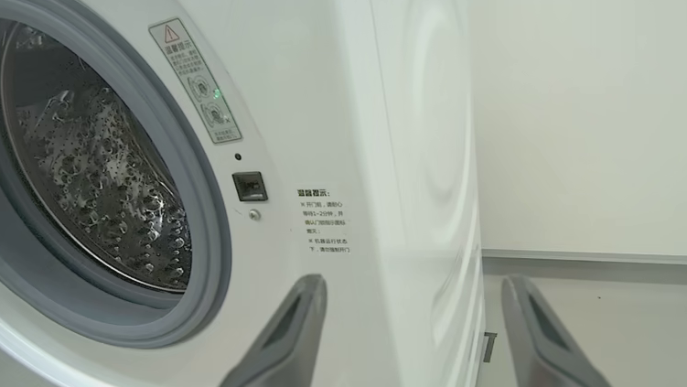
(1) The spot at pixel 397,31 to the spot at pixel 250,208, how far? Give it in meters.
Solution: 0.162
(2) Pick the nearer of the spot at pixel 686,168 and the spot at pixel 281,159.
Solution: spot at pixel 281,159
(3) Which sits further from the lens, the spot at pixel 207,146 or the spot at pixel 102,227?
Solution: spot at pixel 102,227
